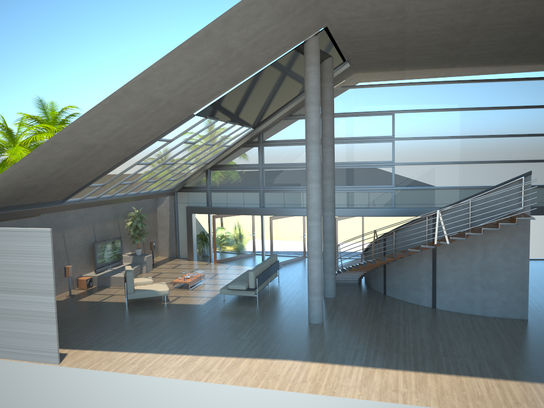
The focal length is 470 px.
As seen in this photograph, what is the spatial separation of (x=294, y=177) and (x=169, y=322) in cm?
801

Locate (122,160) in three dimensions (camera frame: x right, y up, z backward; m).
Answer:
(-3.98, 1.16, -12.59)

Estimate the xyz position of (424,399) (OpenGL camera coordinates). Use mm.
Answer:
(2518, -3228, -7768)

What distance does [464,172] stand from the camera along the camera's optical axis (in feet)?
54.8

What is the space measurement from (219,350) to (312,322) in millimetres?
2654

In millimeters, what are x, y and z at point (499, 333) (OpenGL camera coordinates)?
(5133, -2936, -10648)

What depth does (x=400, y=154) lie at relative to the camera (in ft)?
55.5

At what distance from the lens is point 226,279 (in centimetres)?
1631

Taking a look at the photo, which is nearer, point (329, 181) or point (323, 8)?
point (323, 8)

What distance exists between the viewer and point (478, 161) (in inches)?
652

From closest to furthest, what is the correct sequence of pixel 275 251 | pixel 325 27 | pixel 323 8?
pixel 323 8 → pixel 325 27 → pixel 275 251

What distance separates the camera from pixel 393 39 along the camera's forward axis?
1228 cm

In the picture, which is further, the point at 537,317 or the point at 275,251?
the point at 275,251

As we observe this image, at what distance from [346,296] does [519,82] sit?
9.70 m

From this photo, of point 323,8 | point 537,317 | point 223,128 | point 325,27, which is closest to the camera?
point 323,8

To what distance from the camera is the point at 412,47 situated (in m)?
13.2

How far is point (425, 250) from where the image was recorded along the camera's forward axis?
41.5ft

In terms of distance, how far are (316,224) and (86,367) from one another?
19.2 feet

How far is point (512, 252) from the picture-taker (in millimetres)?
11511

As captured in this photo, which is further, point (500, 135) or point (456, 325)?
point (500, 135)

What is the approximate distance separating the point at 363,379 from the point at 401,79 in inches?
513

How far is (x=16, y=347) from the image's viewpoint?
973 cm

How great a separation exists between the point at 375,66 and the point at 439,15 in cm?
532
